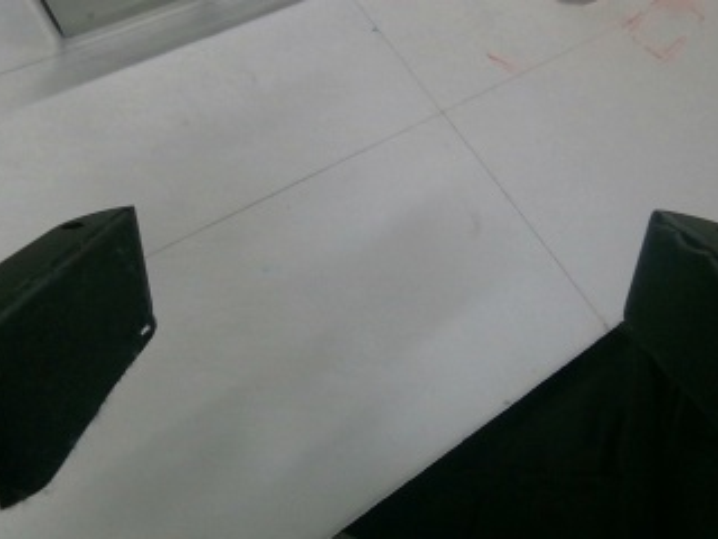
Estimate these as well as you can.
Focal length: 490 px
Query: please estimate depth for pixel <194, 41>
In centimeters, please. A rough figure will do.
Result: 20 centimeters
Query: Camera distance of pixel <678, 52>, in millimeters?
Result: 237 millimeters
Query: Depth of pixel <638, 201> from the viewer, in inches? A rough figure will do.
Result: 8 inches
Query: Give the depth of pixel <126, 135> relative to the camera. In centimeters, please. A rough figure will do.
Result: 18 centimeters
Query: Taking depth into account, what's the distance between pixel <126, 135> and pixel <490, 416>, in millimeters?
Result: 164 millimeters
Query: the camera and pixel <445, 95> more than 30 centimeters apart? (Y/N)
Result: N
